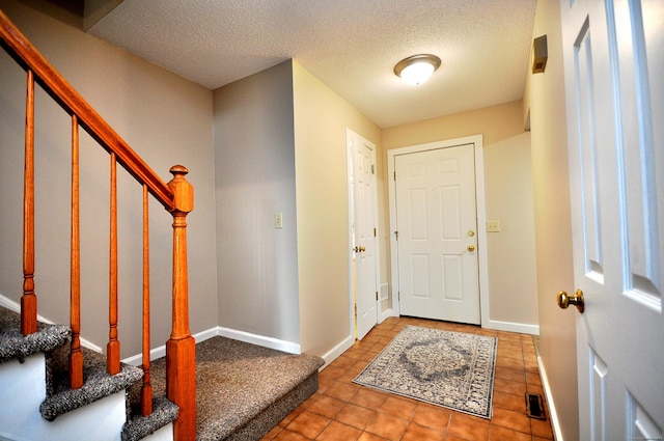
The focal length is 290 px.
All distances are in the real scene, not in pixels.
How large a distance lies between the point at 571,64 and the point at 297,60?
1832mm

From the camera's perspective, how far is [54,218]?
5.73ft

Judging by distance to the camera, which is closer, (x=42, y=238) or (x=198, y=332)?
(x=42, y=238)

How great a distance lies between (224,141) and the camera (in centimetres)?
257

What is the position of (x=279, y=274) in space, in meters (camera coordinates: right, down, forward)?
(-0.40, 0.42, 2.24)

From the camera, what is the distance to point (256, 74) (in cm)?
239

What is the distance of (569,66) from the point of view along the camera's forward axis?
0.86 metres

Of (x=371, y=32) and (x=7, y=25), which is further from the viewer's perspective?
(x=371, y=32)

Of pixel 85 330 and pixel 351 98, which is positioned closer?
pixel 85 330

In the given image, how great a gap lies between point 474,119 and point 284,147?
2201 millimetres

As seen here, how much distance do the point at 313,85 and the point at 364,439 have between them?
2461mm

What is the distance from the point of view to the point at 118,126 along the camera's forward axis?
6.66ft

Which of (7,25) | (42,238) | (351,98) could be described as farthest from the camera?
(351,98)

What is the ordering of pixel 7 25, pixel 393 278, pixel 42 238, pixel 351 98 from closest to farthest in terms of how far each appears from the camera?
pixel 7 25, pixel 42 238, pixel 351 98, pixel 393 278

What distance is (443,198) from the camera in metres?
3.32

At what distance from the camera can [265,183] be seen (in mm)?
2320

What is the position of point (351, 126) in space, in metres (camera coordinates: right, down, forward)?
(0.20, -0.96, 2.97)

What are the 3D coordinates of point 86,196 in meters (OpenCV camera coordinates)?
(-1.58, -0.15, 1.87)

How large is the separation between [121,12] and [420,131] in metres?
2.88

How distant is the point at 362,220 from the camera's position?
10.1 ft

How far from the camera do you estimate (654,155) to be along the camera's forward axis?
44cm

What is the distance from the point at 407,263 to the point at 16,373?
10.6ft

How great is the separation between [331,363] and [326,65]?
7.89 feet
